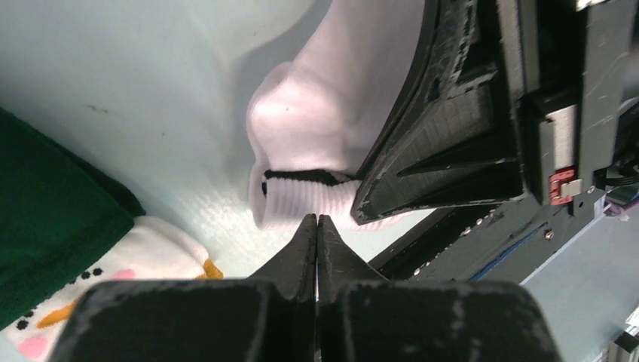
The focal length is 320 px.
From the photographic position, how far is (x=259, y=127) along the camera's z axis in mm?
144

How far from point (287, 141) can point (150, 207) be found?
0.072 metres

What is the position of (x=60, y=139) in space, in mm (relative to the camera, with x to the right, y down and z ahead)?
(-104, -17, 127)

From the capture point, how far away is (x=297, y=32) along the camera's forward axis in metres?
0.150

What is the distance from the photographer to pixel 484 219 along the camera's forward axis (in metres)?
0.265

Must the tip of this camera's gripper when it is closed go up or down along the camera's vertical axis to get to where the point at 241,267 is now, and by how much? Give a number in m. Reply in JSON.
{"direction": "down", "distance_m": 0.031}

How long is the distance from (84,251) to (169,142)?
0.178 feet

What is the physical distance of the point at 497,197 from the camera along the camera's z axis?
144 millimetres

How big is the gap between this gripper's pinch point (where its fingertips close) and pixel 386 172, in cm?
3.9

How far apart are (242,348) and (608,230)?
0.489 metres

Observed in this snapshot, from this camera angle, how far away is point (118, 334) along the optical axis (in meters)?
0.030

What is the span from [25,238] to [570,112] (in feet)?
0.640

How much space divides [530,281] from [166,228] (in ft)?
1.191

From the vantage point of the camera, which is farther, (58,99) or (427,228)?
(427,228)

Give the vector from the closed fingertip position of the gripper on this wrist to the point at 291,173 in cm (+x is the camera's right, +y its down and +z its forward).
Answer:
(-1.3, -2.2, 0.8)

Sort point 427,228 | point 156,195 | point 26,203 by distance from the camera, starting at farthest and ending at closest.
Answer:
point 427,228
point 156,195
point 26,203

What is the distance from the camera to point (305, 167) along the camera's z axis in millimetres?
158

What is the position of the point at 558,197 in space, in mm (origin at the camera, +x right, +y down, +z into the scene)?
(94, 6, 127)

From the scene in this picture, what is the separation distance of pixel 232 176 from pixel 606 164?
0.155 metres

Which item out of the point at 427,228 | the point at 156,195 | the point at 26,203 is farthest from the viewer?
the point at 427,228

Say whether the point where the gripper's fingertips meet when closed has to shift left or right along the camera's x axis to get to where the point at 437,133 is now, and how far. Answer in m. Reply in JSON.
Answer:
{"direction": "right", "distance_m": 0.051}

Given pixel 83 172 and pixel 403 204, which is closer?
pixel 83 172

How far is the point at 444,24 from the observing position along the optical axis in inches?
4.23

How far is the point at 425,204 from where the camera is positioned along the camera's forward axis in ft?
0.525

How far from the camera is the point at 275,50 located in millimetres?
149

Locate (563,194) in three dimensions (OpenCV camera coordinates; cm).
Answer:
(9.5, 0.5, 12.5)

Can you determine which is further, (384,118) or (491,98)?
(384,118)
